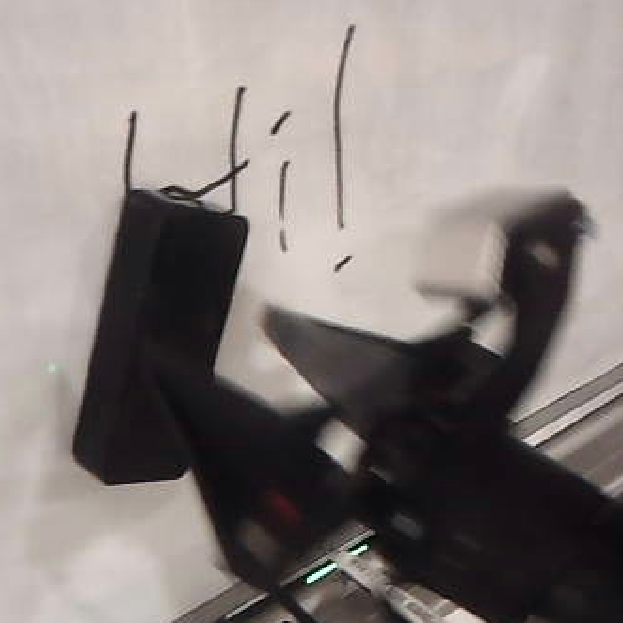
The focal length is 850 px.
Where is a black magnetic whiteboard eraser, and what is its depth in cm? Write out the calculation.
Position in the image: (175, 255)
Edges: (121, 482), (189, 202)
Size in the image = √((189 − 121)² + (482 − 202)²) = 288 px
Real size ≈ 12.5 cm
Depth = focal length × real size ÷ size in the image = 850 × 12.5 ÷ 288 = 36.9 cm
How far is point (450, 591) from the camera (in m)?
0.273
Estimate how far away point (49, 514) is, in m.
0.396
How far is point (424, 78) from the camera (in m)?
0.414
